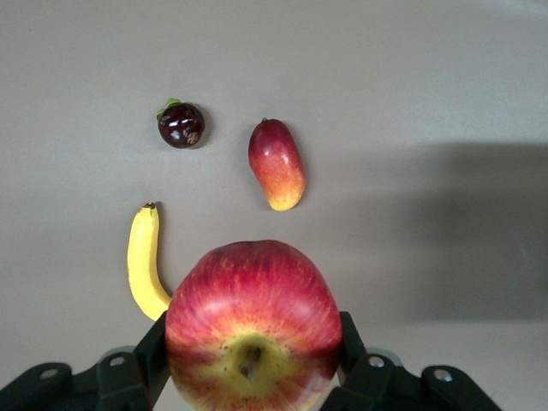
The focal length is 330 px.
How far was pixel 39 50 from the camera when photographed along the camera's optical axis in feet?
1.502

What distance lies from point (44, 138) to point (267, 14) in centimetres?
36.4

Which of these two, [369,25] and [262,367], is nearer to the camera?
[262,367]

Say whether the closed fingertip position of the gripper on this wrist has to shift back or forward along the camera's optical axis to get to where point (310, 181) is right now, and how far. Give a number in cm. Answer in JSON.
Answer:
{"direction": "forward", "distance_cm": 31.6}

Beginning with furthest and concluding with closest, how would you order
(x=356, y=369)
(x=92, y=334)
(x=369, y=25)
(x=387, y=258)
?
(x=92, y=334), (x=387, y=258), (x=369, y=25), (x=356, y=369)

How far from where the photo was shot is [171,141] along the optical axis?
0.434 metres

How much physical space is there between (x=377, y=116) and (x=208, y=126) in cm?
23.8

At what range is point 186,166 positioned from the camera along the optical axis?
481mm

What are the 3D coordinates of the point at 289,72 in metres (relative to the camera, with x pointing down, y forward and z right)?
(-0.189, 0.457, 0.018)

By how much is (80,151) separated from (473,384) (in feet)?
1.745

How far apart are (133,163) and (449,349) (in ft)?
1.846

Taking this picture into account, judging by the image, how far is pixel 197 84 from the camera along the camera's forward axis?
1.516 feet

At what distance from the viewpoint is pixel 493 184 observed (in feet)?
1.557

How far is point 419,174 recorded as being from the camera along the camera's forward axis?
0.475 meters

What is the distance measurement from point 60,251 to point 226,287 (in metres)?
0.503

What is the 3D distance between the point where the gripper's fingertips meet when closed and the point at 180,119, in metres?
0.331

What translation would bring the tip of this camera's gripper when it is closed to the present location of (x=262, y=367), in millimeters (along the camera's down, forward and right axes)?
(-6, -47, 5)

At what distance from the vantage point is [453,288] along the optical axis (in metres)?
0.501

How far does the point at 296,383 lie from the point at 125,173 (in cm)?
44.8

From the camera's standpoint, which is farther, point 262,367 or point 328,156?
point 328,156

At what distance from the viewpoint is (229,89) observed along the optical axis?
0.462 meters

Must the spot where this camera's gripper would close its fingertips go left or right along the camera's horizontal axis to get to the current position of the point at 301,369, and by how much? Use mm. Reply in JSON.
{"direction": "right", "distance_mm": 19}

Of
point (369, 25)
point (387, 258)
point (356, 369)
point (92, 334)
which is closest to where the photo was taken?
point (356, 369)

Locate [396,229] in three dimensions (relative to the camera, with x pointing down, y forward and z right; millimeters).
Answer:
(31, 489, 176)

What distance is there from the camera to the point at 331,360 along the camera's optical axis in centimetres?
12.1

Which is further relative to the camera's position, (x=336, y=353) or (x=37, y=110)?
(x=37, y=110)

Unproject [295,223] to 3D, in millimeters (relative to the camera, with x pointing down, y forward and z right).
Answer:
(20, 491, 28)
